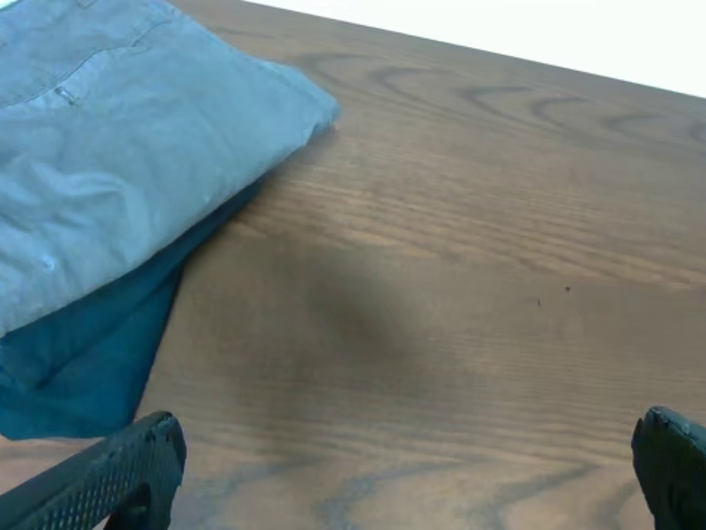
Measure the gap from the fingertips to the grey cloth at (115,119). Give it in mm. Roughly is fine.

About 318 mm

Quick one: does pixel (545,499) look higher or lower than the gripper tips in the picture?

Lower

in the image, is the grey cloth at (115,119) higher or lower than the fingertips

Higher

